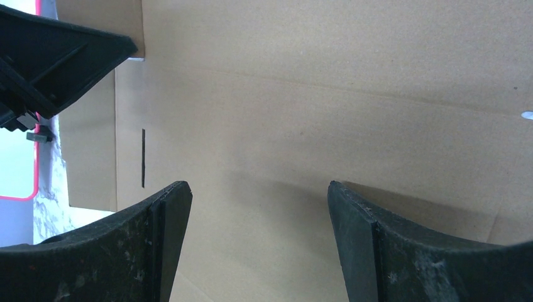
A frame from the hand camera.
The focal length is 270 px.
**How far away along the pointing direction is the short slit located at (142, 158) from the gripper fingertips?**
9.8 cm.

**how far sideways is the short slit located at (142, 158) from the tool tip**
Left: 12.6 cm.

